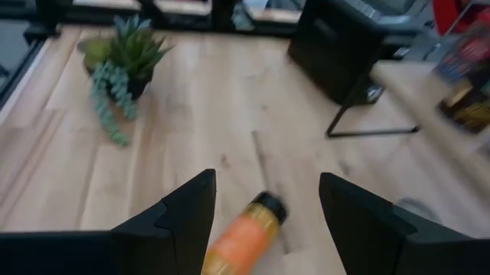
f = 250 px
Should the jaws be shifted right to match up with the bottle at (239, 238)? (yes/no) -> No
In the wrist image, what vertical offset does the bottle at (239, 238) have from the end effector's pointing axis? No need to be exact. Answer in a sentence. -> Move 5 in down.
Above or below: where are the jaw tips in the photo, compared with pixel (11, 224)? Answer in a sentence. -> The jaw tips appear above pixel (11, 224) in the photo.
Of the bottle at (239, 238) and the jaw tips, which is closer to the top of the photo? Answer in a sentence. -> The jaw tips are nearer the top of the photo than the bottle at (239, 238).
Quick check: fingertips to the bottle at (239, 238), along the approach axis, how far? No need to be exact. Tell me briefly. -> About 4 in along the axis.
